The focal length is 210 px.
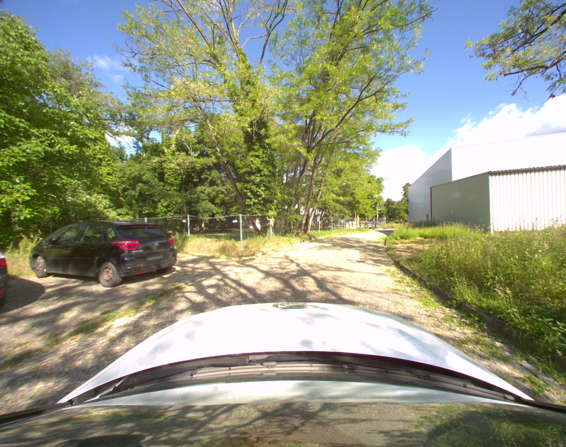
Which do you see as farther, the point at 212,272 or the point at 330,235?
the point at 330,235

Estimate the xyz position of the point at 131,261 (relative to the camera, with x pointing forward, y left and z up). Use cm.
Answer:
(531, 390, -97)

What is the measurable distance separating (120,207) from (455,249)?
3245cm

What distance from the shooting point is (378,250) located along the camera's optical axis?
11512mm

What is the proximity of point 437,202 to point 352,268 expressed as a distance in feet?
79.0

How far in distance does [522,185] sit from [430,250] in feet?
41.3

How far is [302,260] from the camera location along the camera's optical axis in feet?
28.1

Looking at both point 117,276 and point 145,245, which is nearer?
point 117,276

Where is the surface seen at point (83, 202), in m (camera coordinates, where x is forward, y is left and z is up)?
(17.61, 16.91, 1.67)

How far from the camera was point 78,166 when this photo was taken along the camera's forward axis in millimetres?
10561

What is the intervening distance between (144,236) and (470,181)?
21.5 metres

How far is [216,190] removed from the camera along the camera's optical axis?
3015 cm

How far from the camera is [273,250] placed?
39.7ft

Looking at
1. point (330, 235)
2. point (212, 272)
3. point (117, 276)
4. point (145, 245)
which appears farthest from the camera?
point (330, 235)

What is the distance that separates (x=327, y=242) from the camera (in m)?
15.5

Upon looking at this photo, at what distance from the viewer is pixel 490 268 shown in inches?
157

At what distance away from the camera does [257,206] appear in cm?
1358

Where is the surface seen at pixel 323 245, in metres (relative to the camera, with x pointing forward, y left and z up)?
(13.72, -2.38, -1.49)

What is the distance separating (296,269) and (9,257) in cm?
614

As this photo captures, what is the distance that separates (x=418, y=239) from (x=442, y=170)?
38.9 meters

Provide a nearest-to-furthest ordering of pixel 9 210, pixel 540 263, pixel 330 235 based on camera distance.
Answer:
pixel 540 263 < pixel 9 210 < pixel 330 235

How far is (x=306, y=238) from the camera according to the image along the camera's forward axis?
17.8 meters

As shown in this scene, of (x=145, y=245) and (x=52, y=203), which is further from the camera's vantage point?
(x=52, y=203)
